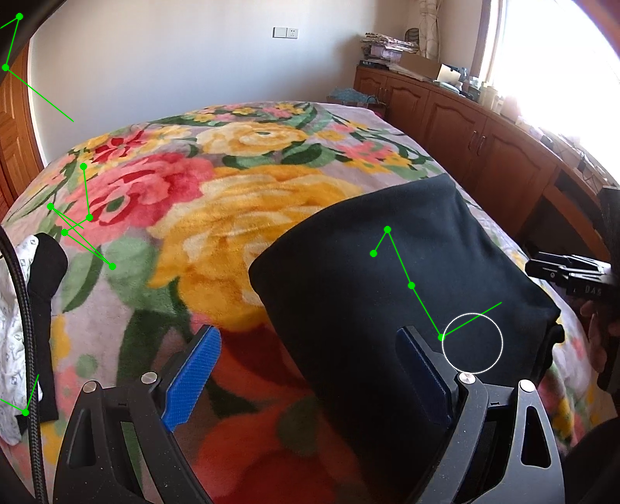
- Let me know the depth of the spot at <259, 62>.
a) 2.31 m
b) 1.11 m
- b) 1.11 m
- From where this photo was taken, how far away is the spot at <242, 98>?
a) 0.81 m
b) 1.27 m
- b) 1.27 m
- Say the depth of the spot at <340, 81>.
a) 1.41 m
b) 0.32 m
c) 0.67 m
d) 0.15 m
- a) 1.41 m
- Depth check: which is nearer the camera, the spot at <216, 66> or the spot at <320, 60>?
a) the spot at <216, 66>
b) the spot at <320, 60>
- a) the spot at <216, 66>
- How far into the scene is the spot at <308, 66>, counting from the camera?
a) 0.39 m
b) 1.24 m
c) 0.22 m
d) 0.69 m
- b) 1.24 m
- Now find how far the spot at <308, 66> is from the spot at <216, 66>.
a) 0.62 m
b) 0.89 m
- a) 0.62 m
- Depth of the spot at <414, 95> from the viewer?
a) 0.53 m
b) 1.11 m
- b) 1.11 m
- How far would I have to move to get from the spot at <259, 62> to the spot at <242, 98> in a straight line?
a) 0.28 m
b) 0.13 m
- a) 0.28 m
